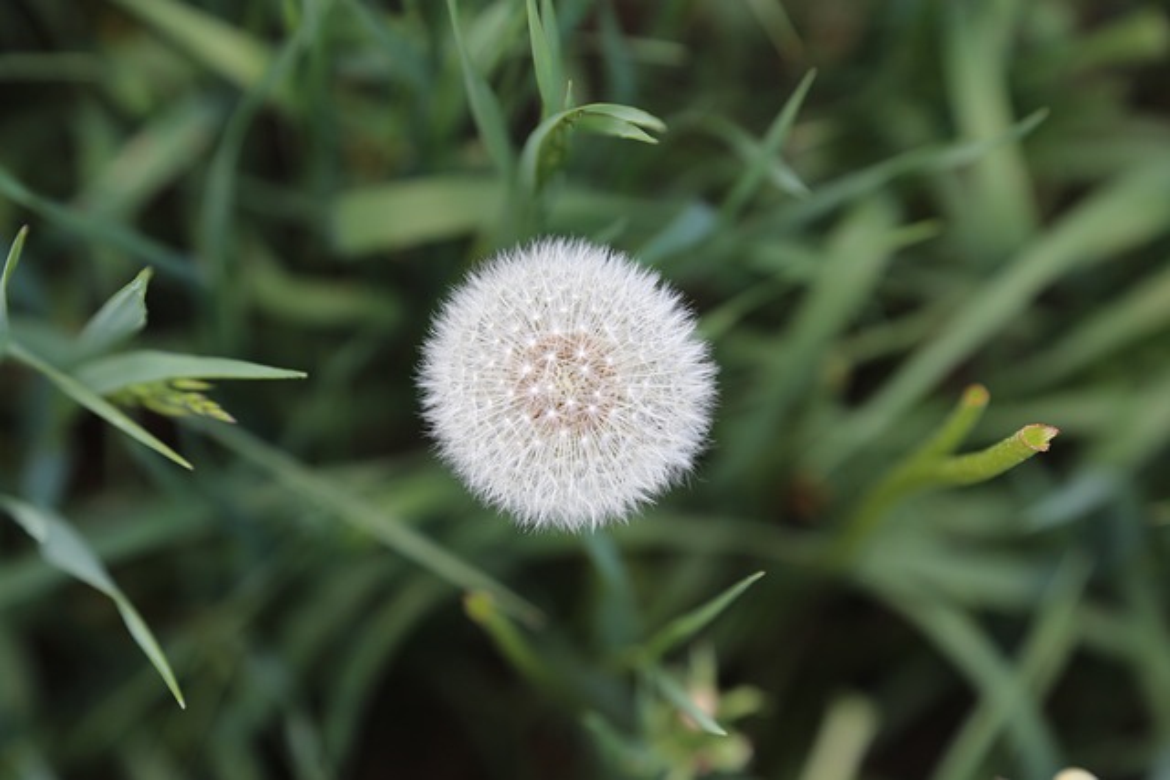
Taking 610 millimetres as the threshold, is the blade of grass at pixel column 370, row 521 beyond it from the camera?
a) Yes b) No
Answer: b
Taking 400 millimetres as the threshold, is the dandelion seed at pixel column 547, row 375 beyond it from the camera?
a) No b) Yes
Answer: a
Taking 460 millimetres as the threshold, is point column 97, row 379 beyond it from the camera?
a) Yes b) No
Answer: b
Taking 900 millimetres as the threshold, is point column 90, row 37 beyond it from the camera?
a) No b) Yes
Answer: a
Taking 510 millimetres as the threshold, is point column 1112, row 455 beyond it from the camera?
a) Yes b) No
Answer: b
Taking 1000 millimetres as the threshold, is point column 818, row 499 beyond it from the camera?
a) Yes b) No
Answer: b
